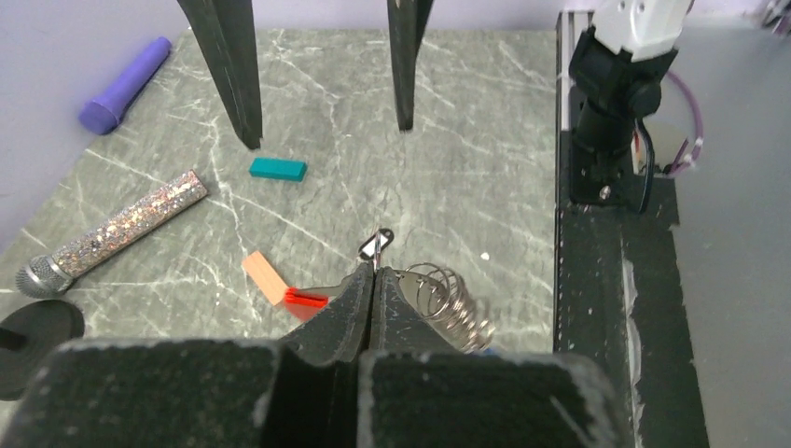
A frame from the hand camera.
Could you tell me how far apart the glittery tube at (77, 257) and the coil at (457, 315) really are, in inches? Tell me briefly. Going straight from the glittery tube at (77, 257) to the coil at (457, 315) covers 17.7 in.
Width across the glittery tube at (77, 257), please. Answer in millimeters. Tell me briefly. The width across the glittery tube at (77, 257) works out to 39 mm.
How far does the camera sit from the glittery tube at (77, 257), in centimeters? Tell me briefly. The depth of the glittery tube at (77, 257) is 47.4 cm.
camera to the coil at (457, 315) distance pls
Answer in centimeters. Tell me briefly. The distance between the lens and the coil at (457, 315) is 41.1 cm.
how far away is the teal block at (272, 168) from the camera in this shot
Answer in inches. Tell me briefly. Seen from the camera, the teal block at (272, 168) lies at a depth of 21.4 in.
